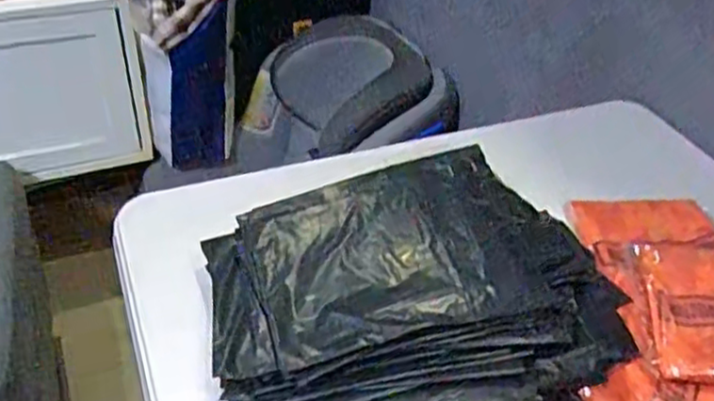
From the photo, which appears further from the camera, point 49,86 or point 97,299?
point 97,299

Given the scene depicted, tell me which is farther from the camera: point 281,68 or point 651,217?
point 281,68

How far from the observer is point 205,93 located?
1.375 metres

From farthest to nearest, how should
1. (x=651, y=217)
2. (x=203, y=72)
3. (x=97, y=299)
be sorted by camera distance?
(x=97, y=299)
(x=203, y=72)
(x=651, y=217)

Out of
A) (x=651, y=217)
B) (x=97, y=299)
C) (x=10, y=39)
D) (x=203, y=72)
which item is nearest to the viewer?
(x=651, y=217)

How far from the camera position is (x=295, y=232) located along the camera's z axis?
516 mm

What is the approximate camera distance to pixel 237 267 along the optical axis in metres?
0.498

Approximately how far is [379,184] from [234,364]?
0.184 meters

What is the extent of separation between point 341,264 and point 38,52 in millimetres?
974

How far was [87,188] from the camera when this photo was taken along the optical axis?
1.405 meters

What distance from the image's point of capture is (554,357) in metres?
0.446

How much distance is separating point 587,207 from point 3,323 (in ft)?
3.498

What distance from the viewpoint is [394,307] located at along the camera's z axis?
1.503 feet

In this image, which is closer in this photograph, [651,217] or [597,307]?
[597,307]

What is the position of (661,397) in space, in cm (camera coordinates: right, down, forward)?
(21.2, 13.7, 47.9)

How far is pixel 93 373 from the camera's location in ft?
4.461

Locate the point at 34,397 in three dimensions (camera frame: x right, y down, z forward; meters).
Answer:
(-0.559, 0.342, 1.193)

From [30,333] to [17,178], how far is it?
0.923ft

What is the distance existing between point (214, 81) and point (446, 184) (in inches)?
35.86

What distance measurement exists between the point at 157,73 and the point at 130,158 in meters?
0.198

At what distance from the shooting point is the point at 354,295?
18.52 inches

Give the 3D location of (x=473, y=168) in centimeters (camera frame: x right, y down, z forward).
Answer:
(9.6, -2.6, 56.6)

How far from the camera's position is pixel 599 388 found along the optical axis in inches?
18.65
